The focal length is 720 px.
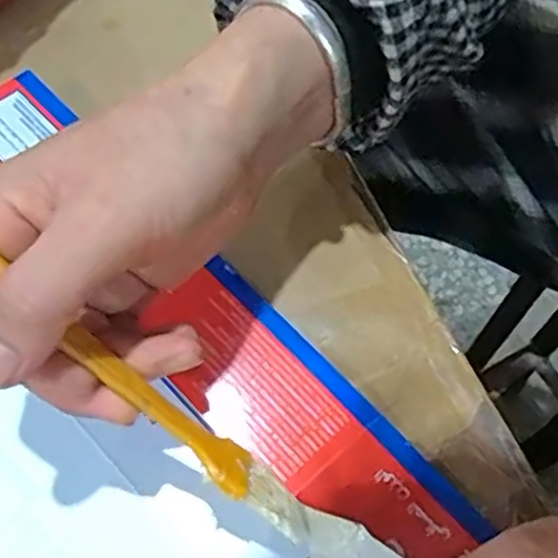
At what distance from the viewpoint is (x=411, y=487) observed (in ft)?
0.886

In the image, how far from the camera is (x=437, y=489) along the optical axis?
0.896 feet

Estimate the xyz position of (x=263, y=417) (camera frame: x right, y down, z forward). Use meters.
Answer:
(-0.006, 0.054, 0.277)

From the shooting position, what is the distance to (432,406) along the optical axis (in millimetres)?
292

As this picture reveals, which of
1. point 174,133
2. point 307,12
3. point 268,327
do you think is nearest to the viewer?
point 174,133

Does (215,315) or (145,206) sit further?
(215,315)

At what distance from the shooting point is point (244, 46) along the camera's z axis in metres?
0.239

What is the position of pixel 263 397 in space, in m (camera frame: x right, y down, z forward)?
(-0.006, 0.047, 0.280)

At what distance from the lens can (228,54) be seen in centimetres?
23.9

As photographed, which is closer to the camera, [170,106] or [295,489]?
[170,106]

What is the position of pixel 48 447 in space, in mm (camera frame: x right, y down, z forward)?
(-87, 64, 269)

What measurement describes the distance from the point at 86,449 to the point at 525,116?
0.310 meters

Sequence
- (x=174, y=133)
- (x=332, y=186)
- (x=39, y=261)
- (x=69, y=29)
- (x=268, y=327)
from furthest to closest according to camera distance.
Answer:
(x=69, y=29)
(x=332, y=186)
(x=268, y=327)
(x=174, y=133)
(x=39, y=261)

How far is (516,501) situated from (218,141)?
0.573 feet

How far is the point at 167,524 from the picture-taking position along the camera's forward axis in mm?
258

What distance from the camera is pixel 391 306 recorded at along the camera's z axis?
314 mm

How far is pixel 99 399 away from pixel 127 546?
0.233 feet

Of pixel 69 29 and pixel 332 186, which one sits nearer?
pixel 332 186

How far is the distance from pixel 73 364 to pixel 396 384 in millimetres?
140

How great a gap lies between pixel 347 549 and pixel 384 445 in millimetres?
56

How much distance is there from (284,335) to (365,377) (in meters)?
0.038

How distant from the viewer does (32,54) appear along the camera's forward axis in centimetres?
37.9

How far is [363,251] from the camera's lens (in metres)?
0.327
